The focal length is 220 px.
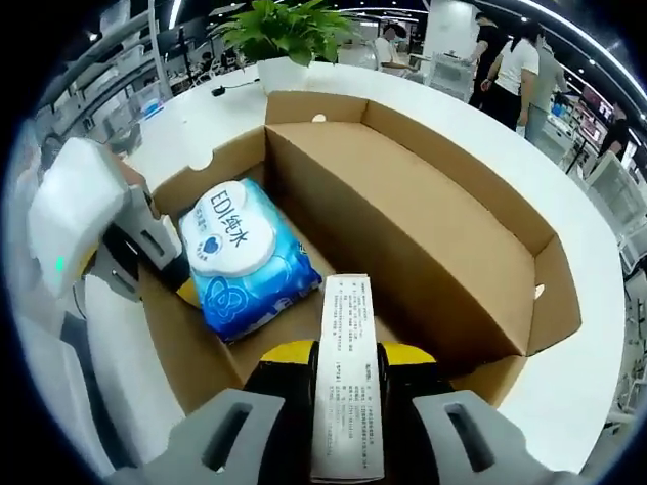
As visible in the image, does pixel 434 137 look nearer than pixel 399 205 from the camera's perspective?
No

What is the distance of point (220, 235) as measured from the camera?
0.522ft

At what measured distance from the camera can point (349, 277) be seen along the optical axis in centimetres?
13.4

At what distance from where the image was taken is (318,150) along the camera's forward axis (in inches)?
6.66

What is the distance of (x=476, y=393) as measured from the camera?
76 mm

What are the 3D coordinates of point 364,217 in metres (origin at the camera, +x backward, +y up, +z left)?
(-0.138, 0.016, -0.027)

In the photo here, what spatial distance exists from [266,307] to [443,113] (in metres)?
0.624

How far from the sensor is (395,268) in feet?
0.444

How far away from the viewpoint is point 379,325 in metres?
0.173

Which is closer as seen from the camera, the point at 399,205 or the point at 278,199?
the point at 399,205

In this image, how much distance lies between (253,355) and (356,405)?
12.5cm

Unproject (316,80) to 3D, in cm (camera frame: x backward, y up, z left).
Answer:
(-62.8, 59.5, 3.6)

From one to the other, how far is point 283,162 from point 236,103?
54.0 centimetres

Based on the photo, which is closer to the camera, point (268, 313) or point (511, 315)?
point (511, 315)

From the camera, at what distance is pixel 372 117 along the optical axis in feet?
0.859

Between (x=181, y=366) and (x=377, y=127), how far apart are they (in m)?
0.329

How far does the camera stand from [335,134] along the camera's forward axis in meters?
0.210
